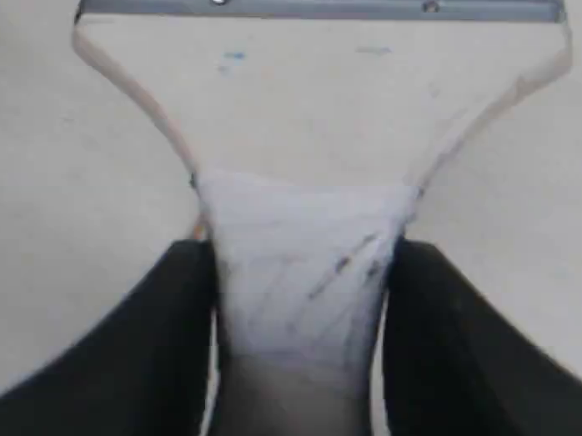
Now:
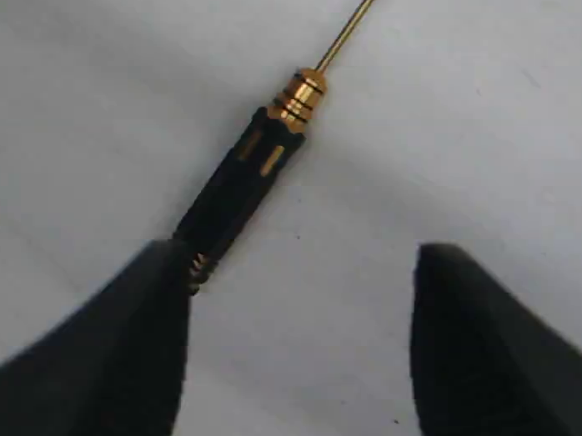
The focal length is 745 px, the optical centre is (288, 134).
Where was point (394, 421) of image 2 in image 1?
out of view
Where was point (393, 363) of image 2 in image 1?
out of view
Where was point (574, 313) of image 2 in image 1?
out of view
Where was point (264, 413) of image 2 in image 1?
out of view
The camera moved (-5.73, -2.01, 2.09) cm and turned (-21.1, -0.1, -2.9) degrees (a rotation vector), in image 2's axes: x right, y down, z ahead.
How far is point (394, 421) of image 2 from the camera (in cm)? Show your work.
Same point in image 1: out of view, so can't triangulate
Estimated depth ≈ 26.4 cm
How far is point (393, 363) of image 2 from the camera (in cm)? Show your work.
Same point in image 1: out of view, so can't triangulate
Estimated depth ≈ 26.2 cm
